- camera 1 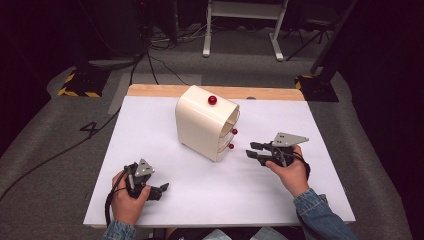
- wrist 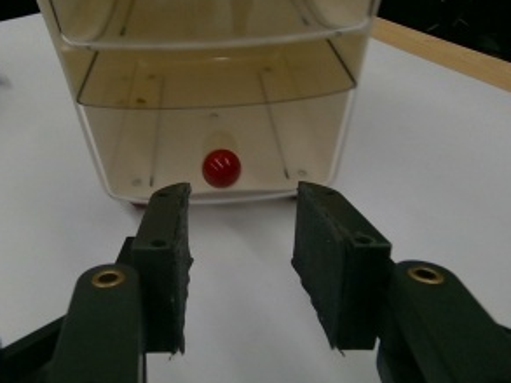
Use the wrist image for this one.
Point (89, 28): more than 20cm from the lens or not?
no
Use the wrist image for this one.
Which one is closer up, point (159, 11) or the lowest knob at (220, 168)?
point (159, 11)
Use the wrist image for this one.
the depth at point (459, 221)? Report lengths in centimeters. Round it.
23cm
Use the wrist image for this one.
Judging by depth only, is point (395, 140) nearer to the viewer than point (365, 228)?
no
